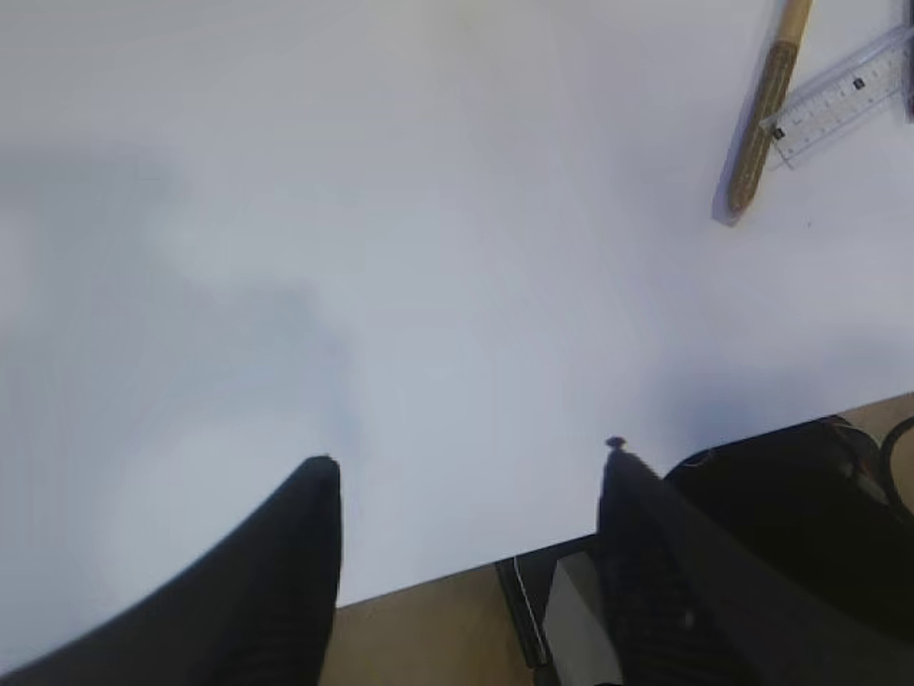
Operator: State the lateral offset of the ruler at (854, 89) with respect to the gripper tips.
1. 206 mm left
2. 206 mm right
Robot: 2
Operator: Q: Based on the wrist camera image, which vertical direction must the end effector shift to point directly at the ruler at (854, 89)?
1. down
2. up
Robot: 2
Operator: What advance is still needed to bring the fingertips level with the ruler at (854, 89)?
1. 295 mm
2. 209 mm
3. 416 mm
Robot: 1
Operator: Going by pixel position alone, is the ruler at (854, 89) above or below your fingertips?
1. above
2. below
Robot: 1
